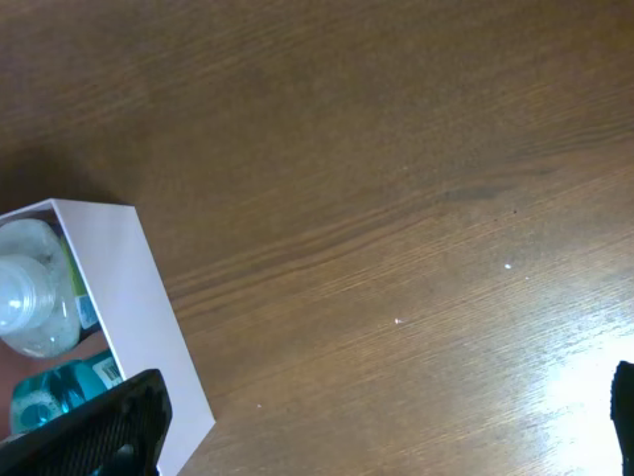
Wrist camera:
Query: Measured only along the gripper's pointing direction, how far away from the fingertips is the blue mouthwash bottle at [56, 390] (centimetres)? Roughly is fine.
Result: 11 centimetres.
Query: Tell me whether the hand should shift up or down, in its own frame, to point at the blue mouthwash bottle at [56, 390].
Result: Down.
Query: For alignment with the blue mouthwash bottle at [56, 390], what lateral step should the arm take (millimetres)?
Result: Left by 178 millimetres.
